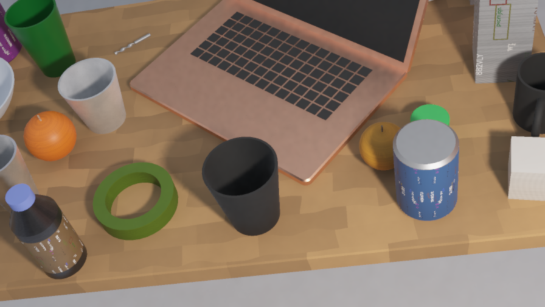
Looking through the camera, the bottle at pixel (x=45, y=232) is about 0.879 meters away.
Seen from the camera, pixel (x=256, y=85) lies at a depth of 1.091 meters.
Depth comparison of the cup at pixel (x=89, y=83) and pixel (x=290, y=225): the farther is the cup at pixel (x=89, y=83).
The 3D distance between the cup at pixel (x=89, y=83) and the bottle at pixel (x=45, y=232) comes to 0.297 meters.
Pixel (x=505, y=231) and pixel (x=11, y=59) are 0.822 meters apart.
The depth of pixel (x=494, y=89) is 1.027 meters.
Between pixel (x=11, y=59) and pixel (x=91, y=166), the one that comes first in depth is pixel (x=91, y=166).
The difference in camera distance, pixel (x=438, y=29) minus pixel (x=505, y=231), is 0.234 meters.
